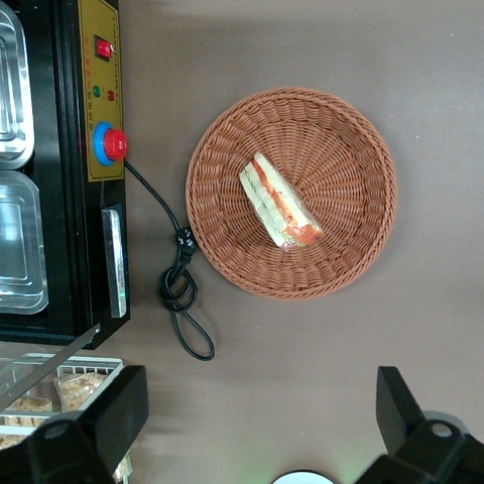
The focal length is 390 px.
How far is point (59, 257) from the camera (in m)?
0.490
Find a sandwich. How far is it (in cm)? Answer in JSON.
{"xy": [278, 201], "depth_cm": 49.6}
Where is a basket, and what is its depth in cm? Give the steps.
Pixel: (352, 151)
Opposite edges: (185, 193), (396, 193)
Apparent span = 396 − 185 = 211 px
True span ≈ 29.2 cm
Distance from the camera = focal length × true span ÷ apparent span = 390 × 29.2 ÷ 211 = 54.0 cm
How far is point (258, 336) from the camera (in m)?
0.649
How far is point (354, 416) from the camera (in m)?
0.672
